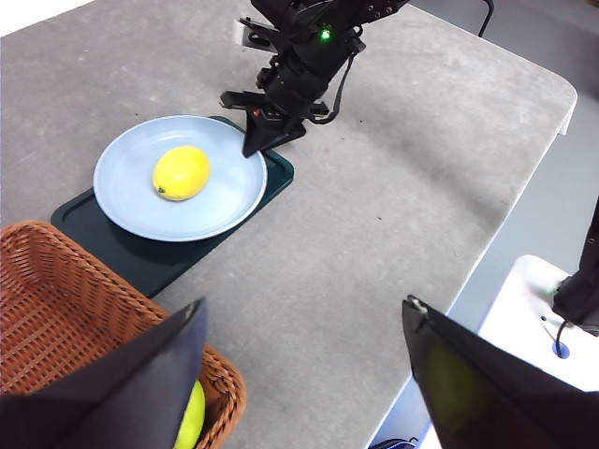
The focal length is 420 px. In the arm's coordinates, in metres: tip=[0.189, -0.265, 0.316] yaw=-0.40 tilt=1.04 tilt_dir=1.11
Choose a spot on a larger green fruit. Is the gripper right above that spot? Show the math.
Larger green fruit: at (192, 415)
Going straight down, the gripper lands: below the image
Gap right in the image ≈ -0.021 m
Gap up in the image ≈ -0.046 m (measured in the arm's xy plane; from this camera angle, the point appears above the landing spot)
Image right, in the arm's axes = (cos(yaw), sin(yaw)) = (cos(-0.40), sin(-0.40)) = (0.921, -0.389)
Image up, in the arm's axes = (-sin(yaw), cos(yaw)) = (0.389, 0.921)
Move = gap right * image right + gap up * image up = -0.021 * (0.921, -0.389) + (-0.046) * (0.389, 0.921) = (-0.037, -0.034) m
Goal = tip + move = (0.189, -0.265) + (-0.037, -0.034) = (0.152, -0.299) m
Distance to move = sqrt((-0.037)^2 + (-0.034)^2) = 0.050 m
Lined up (within 0.02 m)? 0.050 >= 0.02, so no
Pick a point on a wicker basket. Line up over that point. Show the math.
Wicker basket: at (56, 299)
Going straight down, the gripper lands: below the image
Gap right in the image ≈ -0.226 m
Gap up in the image ≈ 0.152 m
Image right, in the arm's axes = (cos(yaw), sin(yaw)) = (cos(-0.40), sin(-0.40)) = (0.921, -0.389)
Image up, in the arm's axes = (-sin(yaw), cos(yaw)) = (0.389, 0.921)
Move = gap right * image right + gap up * image up = -0.226 * (0.921, -0.389) + 0.152 * (0.389, 0.921) = (-0.149, 0.228) m
Goal = tip + move = (0.189, -0.265) + (-0.149, 0.228) = (0.040, -0.037) m
Distance to move = sqrt((-0.149)^2 + 0.228^2) = 0.272 m
Lined up before moving (within 0.02 m)? 0.272 >= 0.02, so no
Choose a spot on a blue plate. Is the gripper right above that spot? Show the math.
Blue plate: at (226, 200)
Going straight down, the gripper lands: below the image
Gap right in the image ≈ -0.073 m
Gap up in the image ≈ 0.293 m
Image right, in the arm's axes = (cos(yaw), sin(yaw)) = (cos(-0.40), sin(-0.40)) = (0.921, -0.389)
Image up, in the arm's axes = (-sin(yaw), cos(yaw)) = (0.389, 0.921)
Move = gap right * image right + gap up * image up = -0.073 * (0.921, -0.389) + 0.293 * (0.389, 0.921) = (0.047, 0.298) m
Goal = tip + move = (0.189, -0.265) + (0.047, 0.298) = (0.236, 0.033) m
Distance to move = sqrt(0.047^2 + 0.298^2) = 0.302 m
Lined up (within 0.02 m)? 0.302 >= 0.02, so no
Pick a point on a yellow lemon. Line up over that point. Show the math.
Yellow lemon: at (182, 172)
Going straight down, the gripper lands: below the image
Gap right in the image ≈ -0.121 m
Gap up in the image ≈ 0.295 m
Image right, in the arm's axes = (cos(yaw), sin(yaw)) = (cos(-0.40), sin(-0.40)) = (0.921, -0.389)
Image up, in the arm's axes = (-sin(yaw), cos(yaw)) = (0.389, 0.921)
Move = gap right * image right + gap up * image up = -0.121 * (0.921, -0.389) + 0.295 * (0.389, 0.921) = (0.003, 0.319) m
Goal = tip + move = (0.189, -0.265) + (0.003, 0.319) = (0.192, 0.054) m
Distance to move = sqrt(0.003^2 + 0.319^2) = 0.319 m
Lined up before moving (within 0.02 m)? 0.319 >= 0.02, so no
